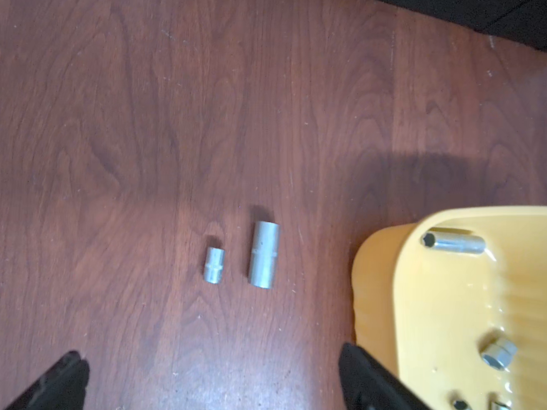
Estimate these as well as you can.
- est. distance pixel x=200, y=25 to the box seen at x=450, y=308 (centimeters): 31.2
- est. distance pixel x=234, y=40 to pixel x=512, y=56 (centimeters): 27.8
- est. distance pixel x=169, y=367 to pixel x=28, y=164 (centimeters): 17.6
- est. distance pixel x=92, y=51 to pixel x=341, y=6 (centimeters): 22.3
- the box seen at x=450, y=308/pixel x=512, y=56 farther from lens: pixel x=512, y=56
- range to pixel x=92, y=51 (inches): 7.7
